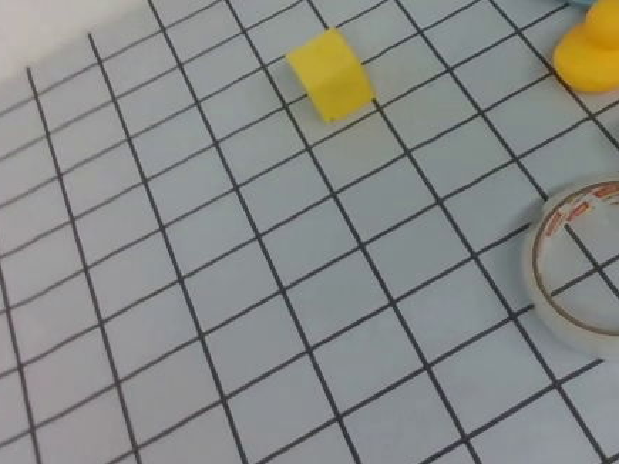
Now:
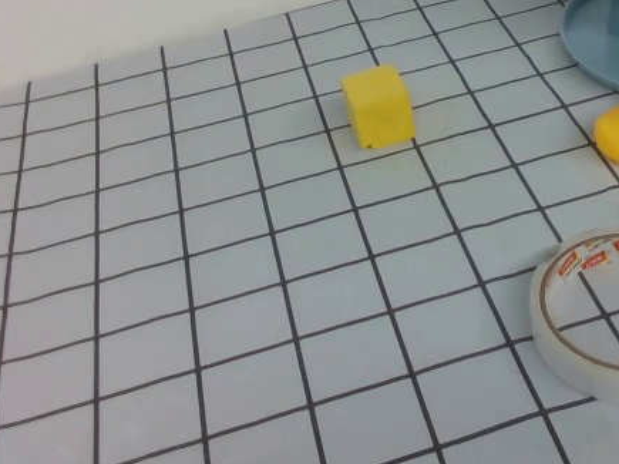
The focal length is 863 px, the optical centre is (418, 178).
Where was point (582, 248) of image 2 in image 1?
[565, 206]
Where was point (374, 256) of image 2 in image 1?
[364, 244]
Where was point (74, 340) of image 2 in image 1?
[97, 390]
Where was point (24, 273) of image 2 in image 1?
[28, 327]
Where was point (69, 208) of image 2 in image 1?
[50, 245]
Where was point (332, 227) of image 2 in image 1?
[315, 218]
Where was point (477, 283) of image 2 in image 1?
[469, 256]
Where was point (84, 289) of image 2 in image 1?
[91, 333]
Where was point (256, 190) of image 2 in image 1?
[231, 189]
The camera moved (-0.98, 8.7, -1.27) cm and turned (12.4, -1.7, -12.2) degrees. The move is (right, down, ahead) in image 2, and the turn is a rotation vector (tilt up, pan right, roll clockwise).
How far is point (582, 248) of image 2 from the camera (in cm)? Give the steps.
Same point in image 1: (565, 206)
Lens distortion: small
Corrected for the turn = (565, 206) rotated by (-12.4, 1.7, 12.2) degrees = (567, 432)
Parallax in y = 432 − 248 = 184 px
Pixels from centre = 432 − 178 = 254 px
Depth = (focal length × move down − pixels from centre × move ahead) / parallax = (863 × 8.7 − 254 × (-1.27)) / 184 = (7508.1 − (-322.58)) / 184 = 7830.68 / 184 = 42.6 cm
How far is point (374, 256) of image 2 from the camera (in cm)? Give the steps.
Same point in image 1: (364, 244)
Lens distortion: small
Corrected for the turn = (364, 244) rotated by (-12.4, 1.7, 12.2) degrees = (354, 425)
Parallax in y = 425 − 256 = 169 px
Pixels from centre = 425 − 178 = 247 px
Depth = (focal length × move down − pixels from centre × move ahead) / parallax = (863 × 8.7 − 247 × (-1.27)) / 169 = (7508.1 − (-313.69)) / 169 = 7821.79 / 169 = 46.3 cm
